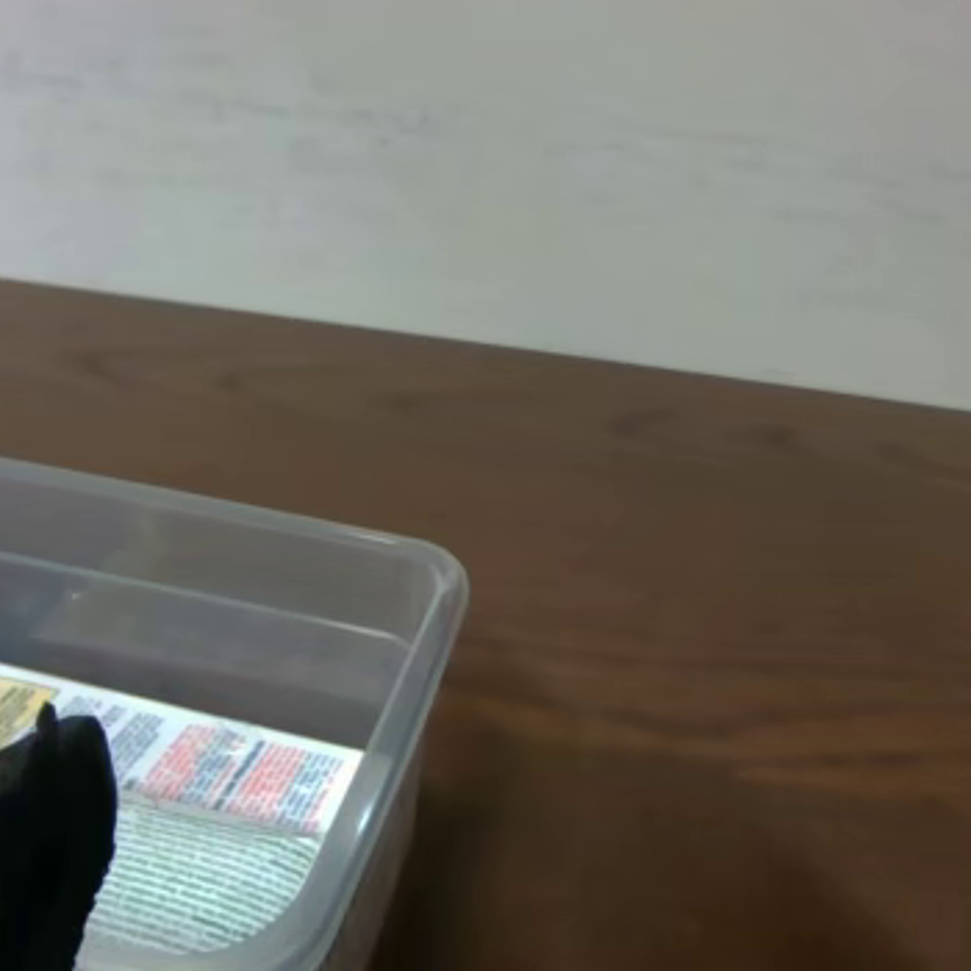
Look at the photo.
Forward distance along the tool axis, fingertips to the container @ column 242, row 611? The container @ column 242, row 611: 0.159 metres.
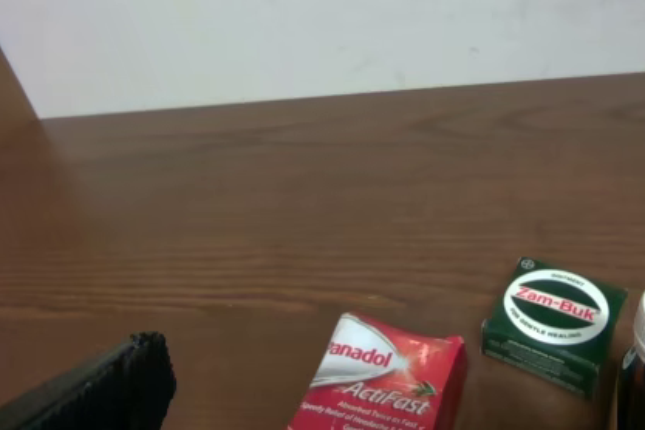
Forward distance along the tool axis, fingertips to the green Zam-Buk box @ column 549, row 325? The green Zam-Buk box @ column 549, row 325: 0.134 metres.
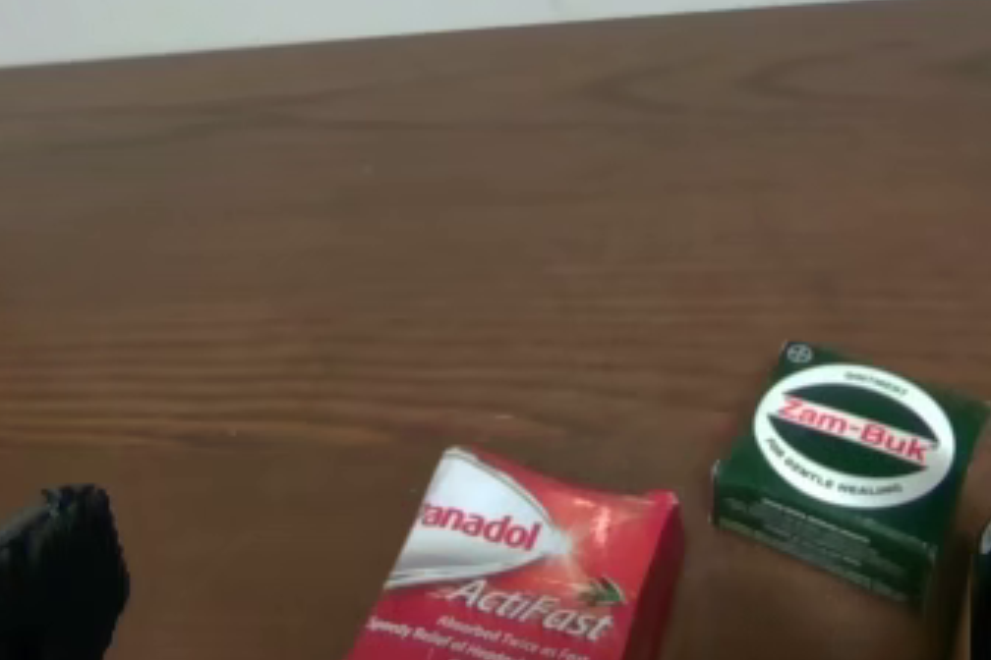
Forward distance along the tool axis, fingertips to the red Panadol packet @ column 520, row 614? The red Panadol packet @ column 520, row 614: 0.090 metres.
